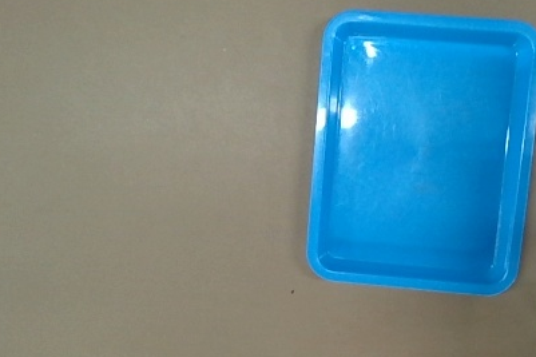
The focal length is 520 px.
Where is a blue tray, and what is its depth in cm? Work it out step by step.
Pixel: (428, 98)
Edges: (413, 286), (435, 17)
Size in pixels = √((435 − 413)² + (286 − 17)²) = 270 px
Physical size ≈ 32.8 cm
Depth = focal length × physical size ÷ size in pixels = 520 × 32.8 ÷ 270 = 63.2 cm
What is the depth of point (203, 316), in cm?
70.6
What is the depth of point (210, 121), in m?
0.67
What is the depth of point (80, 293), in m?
0.71
